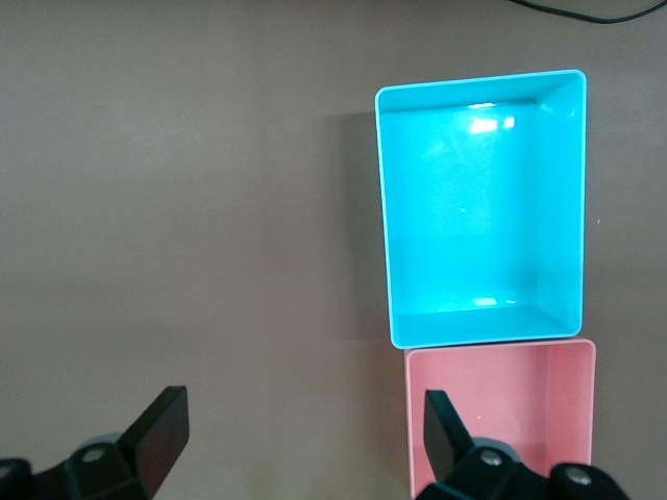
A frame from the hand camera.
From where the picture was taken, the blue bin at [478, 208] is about 58.1 cm away.
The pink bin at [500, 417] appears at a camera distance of 63.2 cm.
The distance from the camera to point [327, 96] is 56.1 cm.
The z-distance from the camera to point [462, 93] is 49.6 cm.
